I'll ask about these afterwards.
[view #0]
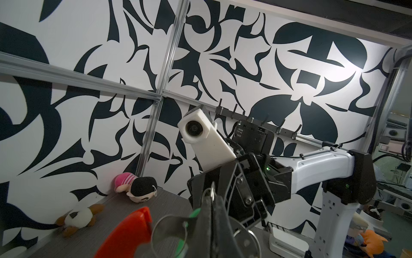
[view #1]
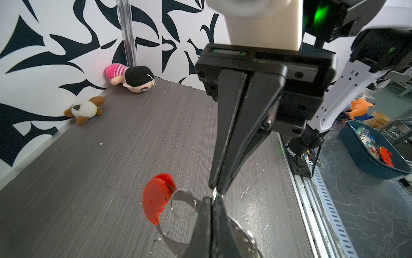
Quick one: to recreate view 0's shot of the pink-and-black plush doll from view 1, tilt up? yes
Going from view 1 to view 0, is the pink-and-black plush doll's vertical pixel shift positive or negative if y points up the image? negative
